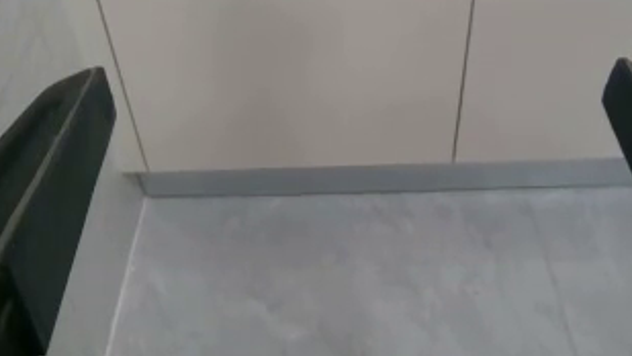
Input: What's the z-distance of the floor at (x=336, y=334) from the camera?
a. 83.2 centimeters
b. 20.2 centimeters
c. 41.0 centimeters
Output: a
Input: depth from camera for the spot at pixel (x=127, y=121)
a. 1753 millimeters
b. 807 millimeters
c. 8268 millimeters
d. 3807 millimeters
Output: b
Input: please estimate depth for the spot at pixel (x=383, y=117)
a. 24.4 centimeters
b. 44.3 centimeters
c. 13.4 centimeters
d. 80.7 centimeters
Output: d
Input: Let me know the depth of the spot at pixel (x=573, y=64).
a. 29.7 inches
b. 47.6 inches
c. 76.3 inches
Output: a
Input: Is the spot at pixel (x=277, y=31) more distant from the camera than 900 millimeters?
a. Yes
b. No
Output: b
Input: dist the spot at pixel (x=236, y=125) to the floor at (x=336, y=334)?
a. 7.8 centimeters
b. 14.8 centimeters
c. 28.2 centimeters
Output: c
